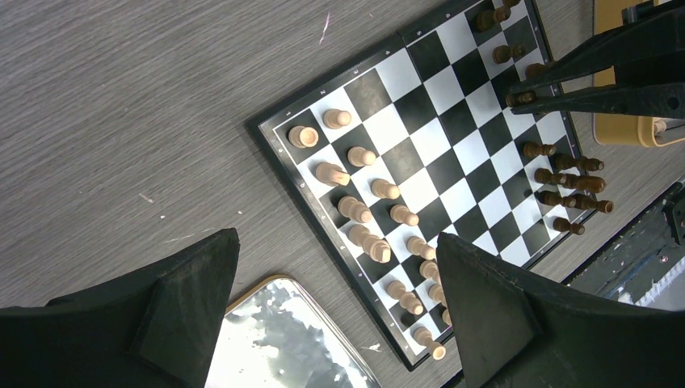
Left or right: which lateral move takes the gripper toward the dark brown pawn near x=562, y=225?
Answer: right
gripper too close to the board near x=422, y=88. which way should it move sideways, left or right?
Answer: left
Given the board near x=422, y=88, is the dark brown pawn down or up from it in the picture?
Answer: down
